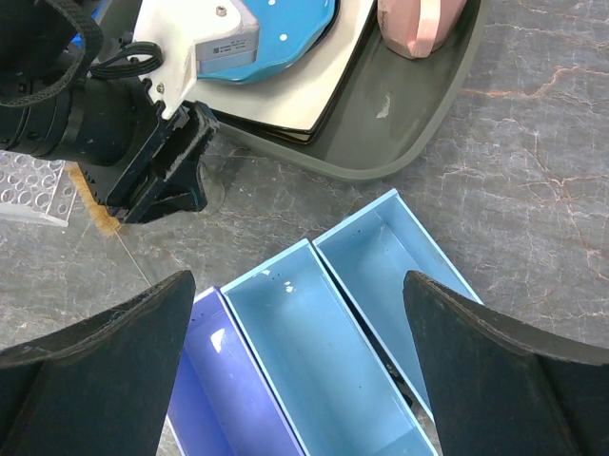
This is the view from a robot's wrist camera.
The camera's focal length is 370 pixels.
Forward gap along the approach axis between gripper tips and the blue bin located at x=343, y=406 (cm)?
Answer: 0.6 centimetres.
to reach the blue bin located at x=343, y=406 do the jaws go right?
a. No
b. Yes
Answer: b
